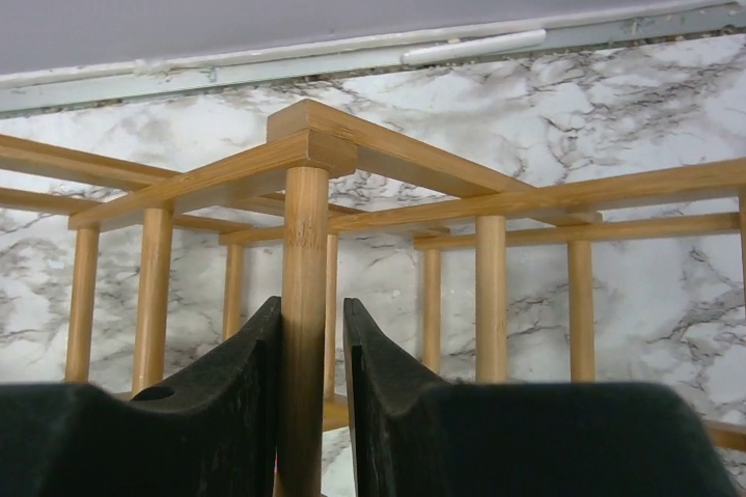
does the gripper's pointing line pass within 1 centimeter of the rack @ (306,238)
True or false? False
